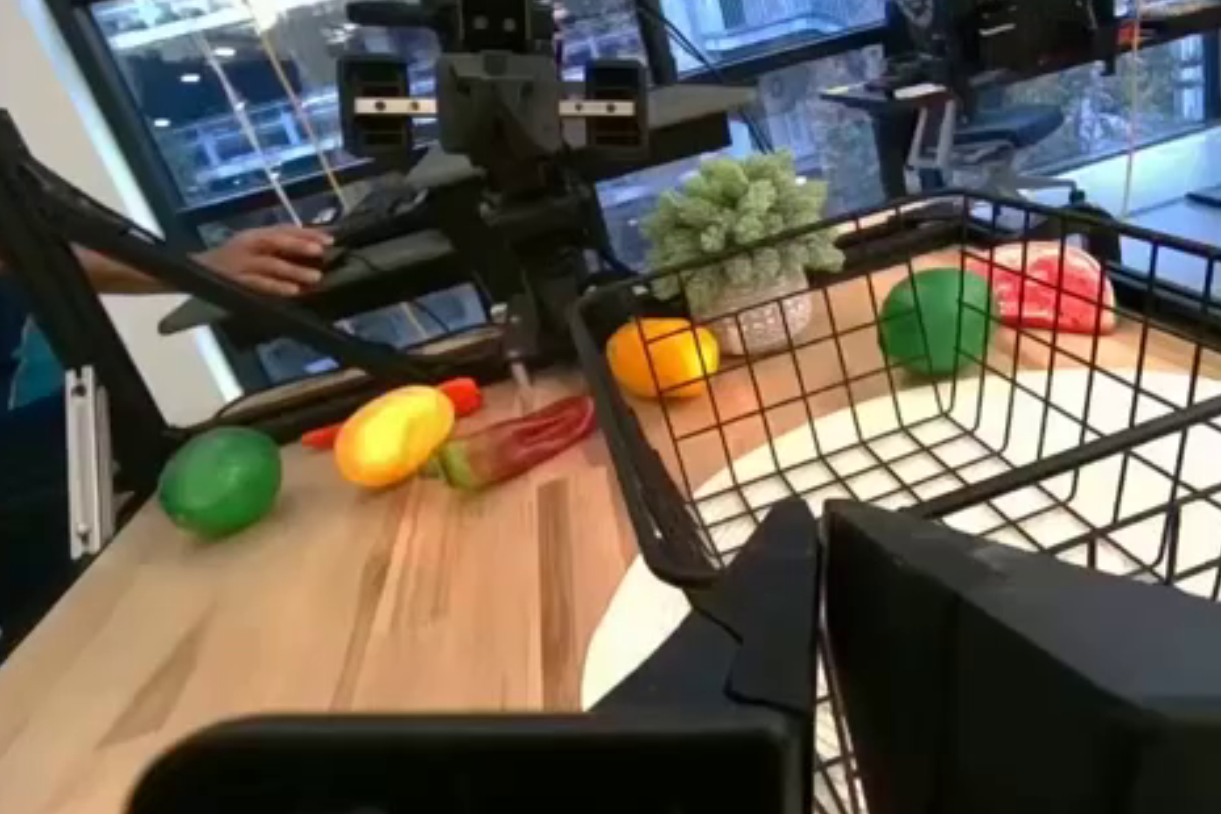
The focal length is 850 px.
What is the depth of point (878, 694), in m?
0.08
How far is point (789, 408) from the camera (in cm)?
55.1
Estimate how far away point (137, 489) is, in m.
0.69
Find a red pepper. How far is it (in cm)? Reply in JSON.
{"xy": [487, 455], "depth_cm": 54.6}
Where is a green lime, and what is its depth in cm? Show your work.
Pixel: (224, 473)
Opposite edges: (220, 429), (220, 536)
Size in the image = 536 - 429 = 107 px
Physical size ~ 7.4 cm
Depth = focal length * physical size / size in the image = 850 * 7.4 / 107 = 58.8 cm
